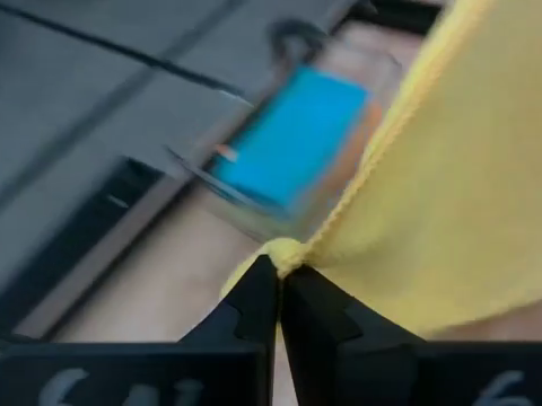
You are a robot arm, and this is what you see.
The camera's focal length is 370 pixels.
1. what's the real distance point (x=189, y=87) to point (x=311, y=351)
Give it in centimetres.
214.4 centimetres
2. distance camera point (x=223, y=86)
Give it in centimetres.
203.5 centimetres
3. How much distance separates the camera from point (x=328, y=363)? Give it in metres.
0.062 metres
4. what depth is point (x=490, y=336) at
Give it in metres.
0.351 metres
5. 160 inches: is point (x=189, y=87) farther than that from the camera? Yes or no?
No
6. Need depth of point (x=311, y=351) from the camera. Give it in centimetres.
7.2 centimetres
